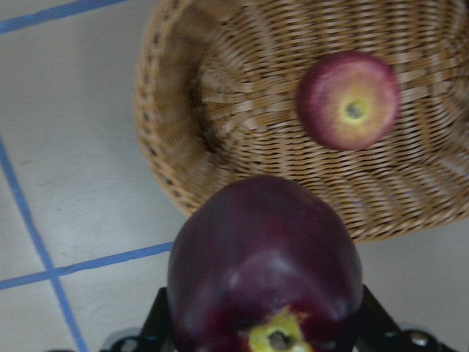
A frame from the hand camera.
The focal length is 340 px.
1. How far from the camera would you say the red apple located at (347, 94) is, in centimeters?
24.0 cm.
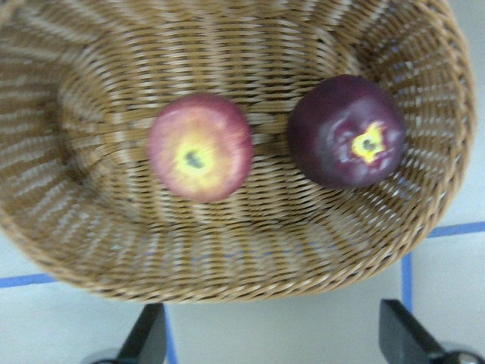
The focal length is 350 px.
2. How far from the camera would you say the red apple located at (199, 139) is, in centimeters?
22.1 cm.
